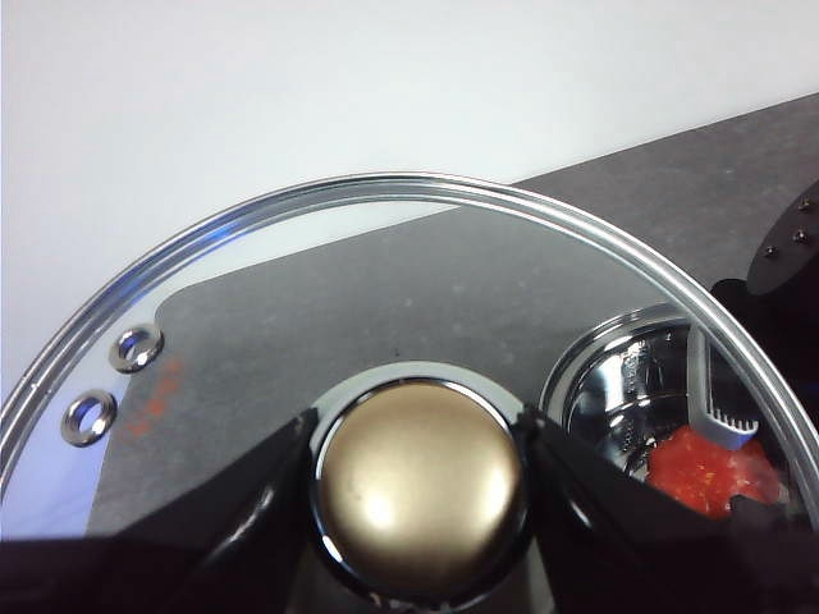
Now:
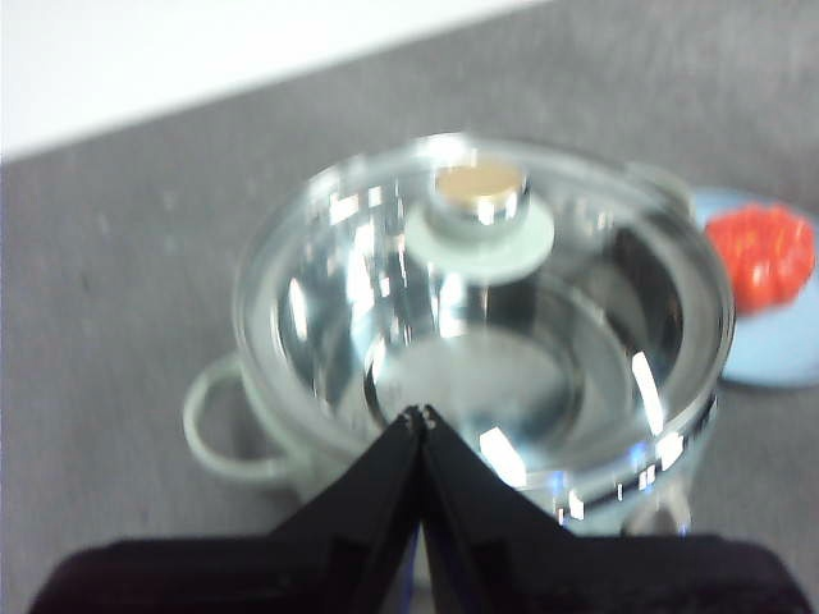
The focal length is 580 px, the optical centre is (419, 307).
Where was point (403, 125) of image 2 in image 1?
[668, 245]
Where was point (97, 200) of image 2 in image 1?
[409, 291]
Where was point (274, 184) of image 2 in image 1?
[546, 292]
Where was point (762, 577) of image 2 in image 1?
on the gripper
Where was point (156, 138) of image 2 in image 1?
[453, 242]
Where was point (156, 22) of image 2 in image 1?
[466, 152]
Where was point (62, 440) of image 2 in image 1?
hidden
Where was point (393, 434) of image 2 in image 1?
on the gripper
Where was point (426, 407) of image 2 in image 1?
on the gripper
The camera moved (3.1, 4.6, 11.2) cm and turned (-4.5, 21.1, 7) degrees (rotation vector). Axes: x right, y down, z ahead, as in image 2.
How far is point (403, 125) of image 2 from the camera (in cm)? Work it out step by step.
Match in image 1: (668, 245)
Lens distortion: small
Corrected for the turn = (668, 245) rotated by (4.5, -21.1, -7) degrees = (431, 189)
Disparity in y = 189 - 125 = 64 px
Pixels from centre = 189 - 307 = -118 px
Depth = (focal length * move down - pixels from centre * move ahead) / disparity = (580 * 4.6 - (-118) * 11.2) / 64 = (2668 - (-1321.6)) / 64 = 3989.6 / 64 = 62.3 cm
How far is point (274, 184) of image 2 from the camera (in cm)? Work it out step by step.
Match in image 1: (546, 292)
Lens distortion: small
Corrected for the turn = (546, 292) rotated by (4.5, -21.1, -7) degrees = (325, 244)
Disparity in y = 244 - 184 = 60 px
Pixels from centre = 244 - 307 = -63 px
Depth = (focal length * move down - pixels from centre * move ahead) / disparity = (580 * 4.6 - (-63) * 11.2) / 60 = (2668 - (-705.6)) / 60 = 3373.6 / 60 = 56.2 cm
